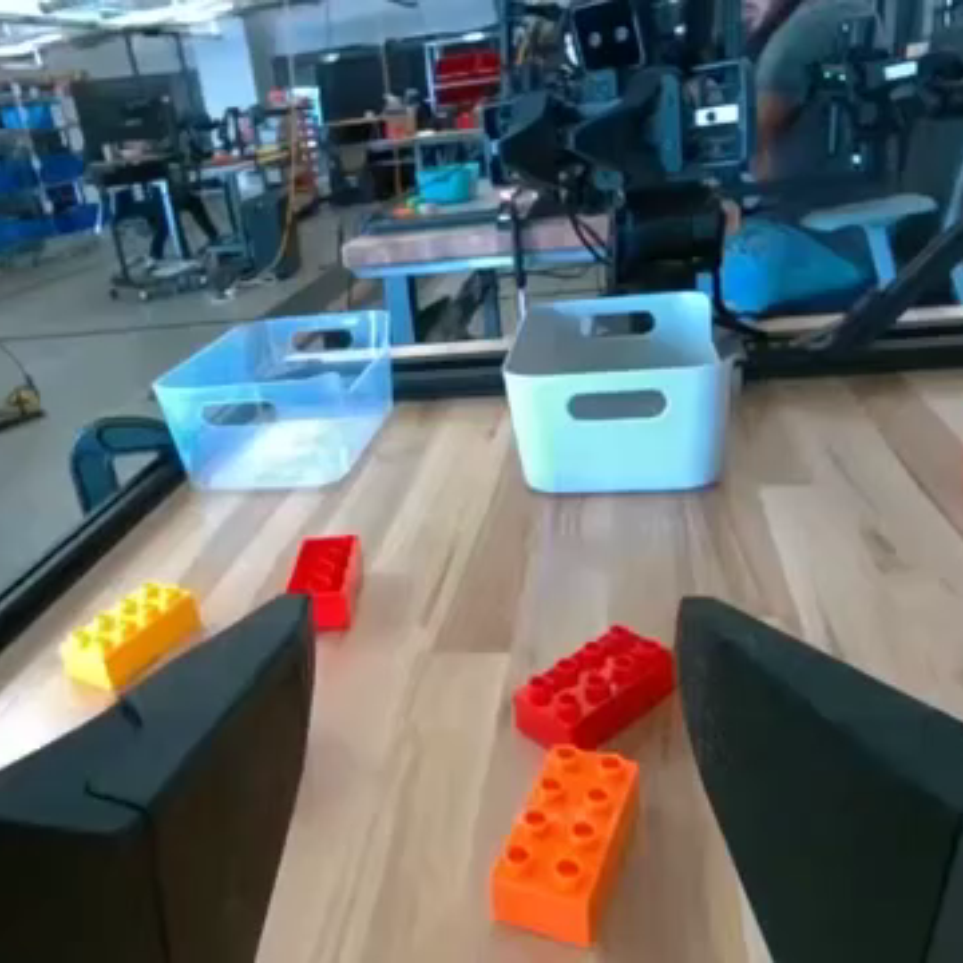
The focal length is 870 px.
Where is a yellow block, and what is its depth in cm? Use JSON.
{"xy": [137, 629], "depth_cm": 42.8}
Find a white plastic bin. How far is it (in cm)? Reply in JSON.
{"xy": [619, 397], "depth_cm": 52.7}
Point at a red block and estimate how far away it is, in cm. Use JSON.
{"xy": [605, 683], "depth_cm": 33.9}
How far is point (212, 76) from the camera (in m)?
4.62
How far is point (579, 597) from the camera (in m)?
0.44
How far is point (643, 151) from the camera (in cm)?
57.5
